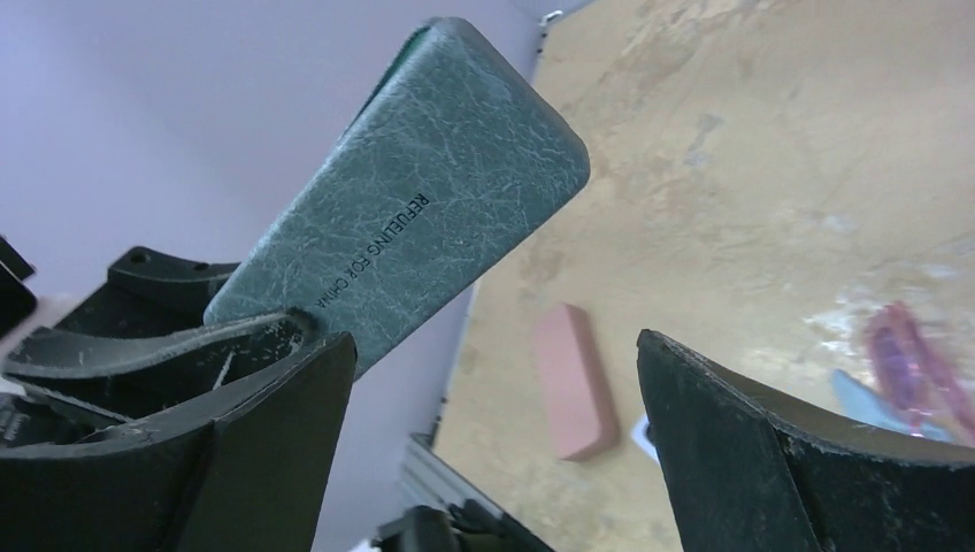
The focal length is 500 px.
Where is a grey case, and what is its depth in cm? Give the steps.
Position in the image: (455, 167)
Opposite edges: (326, 161), (458, 293)
Apparent span = √((458 − 326)² + (293 − 161)²) = 187 px
Physical span ≈ 6.4 cm
Distance = focal length × physical span / apparent span = 500 × 6.4 / 187 = 17.1 cm
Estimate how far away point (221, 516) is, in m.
0.079
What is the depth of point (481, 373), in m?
0.702
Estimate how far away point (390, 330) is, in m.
0.197
